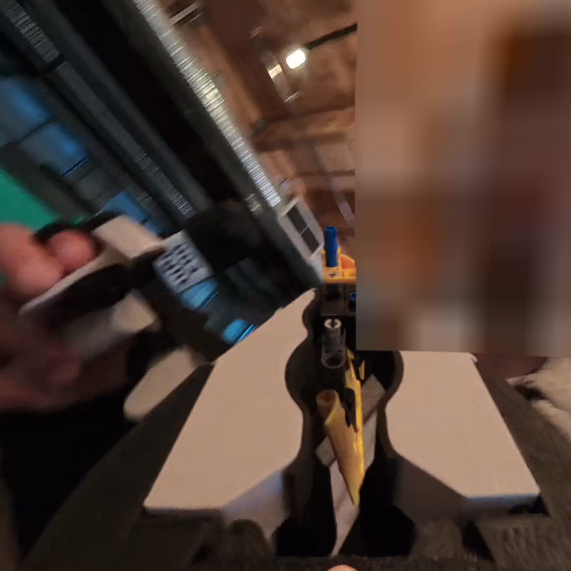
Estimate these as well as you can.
distance camera to the surface at [68, 5] (cm) = 492.7
spatial distance the surface at [68, 5] to the surface at [250, 390] (cm) = 607.0
the surface at [277, 34] camera depth (cm) = 364.2
the surface at [226, 241] camera depth (cm) = 30.8
estimated 3D distance, the surface at [226, 241] to the surface at [237, 486] (cm) = 25.4
larger camera distance the surface at [120, 245] or the surface at [167, 515] = surface at [120, 245]
the surface at [237, 486] vs the surface at [250, 390] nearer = surface at [237, 486]
